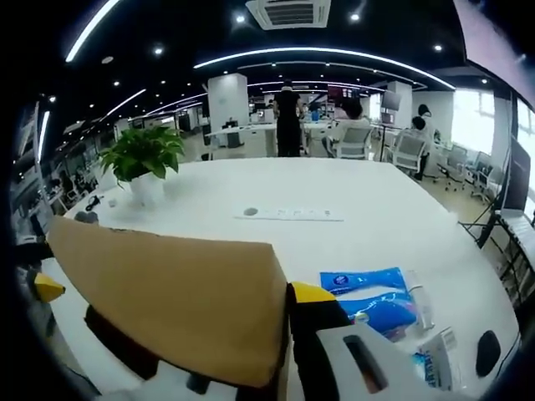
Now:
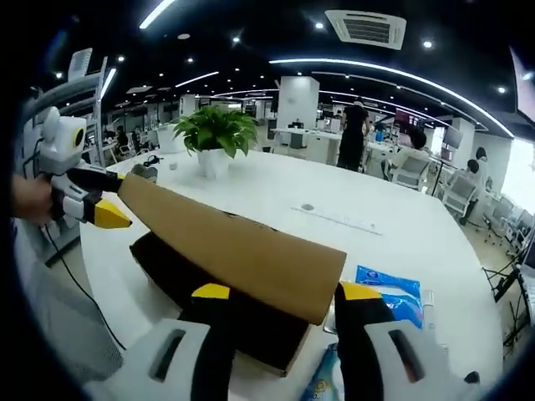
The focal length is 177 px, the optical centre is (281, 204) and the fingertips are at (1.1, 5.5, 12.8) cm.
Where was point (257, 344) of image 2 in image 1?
out of view
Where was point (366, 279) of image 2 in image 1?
[335, 288]
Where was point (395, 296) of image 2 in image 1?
[374, 298]
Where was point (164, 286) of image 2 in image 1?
[124, 360]
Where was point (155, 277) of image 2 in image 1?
[113, 351]
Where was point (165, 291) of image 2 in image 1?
[127, 364]
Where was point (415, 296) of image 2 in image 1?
[399, 287]
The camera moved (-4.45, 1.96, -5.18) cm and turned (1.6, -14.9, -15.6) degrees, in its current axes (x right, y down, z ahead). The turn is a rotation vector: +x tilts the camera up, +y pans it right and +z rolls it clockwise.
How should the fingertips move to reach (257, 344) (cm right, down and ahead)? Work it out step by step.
In image 1: out of view, so can't triangulate
Estimated depth: about 12.5 cm
Right of the camera: about -2.2 cm
Down from the camera: about 13.1 cm
From the fingertips = (right, down, depth) - fingertips = (-2.2, 13.1, 12.5) - (1.1, 5.5, 12.8) = (-3.3, 7.6, -0.3) cm
Is that point where the fingertips would close? no
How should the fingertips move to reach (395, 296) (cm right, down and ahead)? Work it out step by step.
In image 1: (374, 298)
Lens distortion: significant, but it mostly cancels in the depth
With the camera's turn undone = (374, 298) rotated by (-1.6, 14.9, 15.6) degrees = (407, 355)
Parallax in y = 355 - 296 = 59 px
Pixels from centre = 355 - 204 = 151 px
Depth = (focal length * move down - pixels from centre * move ahead) / parallax = (177 * 1.96 - 151 * (-5.18)) / 59 = (346.92 - (-782.18)) / 59 = 1129.1 / 59 = 19.1 cm
Right of the camera: about 16.8 cm
Down from the camera: about 13.6 cm
From the fingertips = (right, down, depth) - fingertips = (16.8, 13.6, 19.1) - (1.1, 5.5, 12.8) = (15.7, 8.1, 6.3) cm
Is that point where the fingertips would close? no
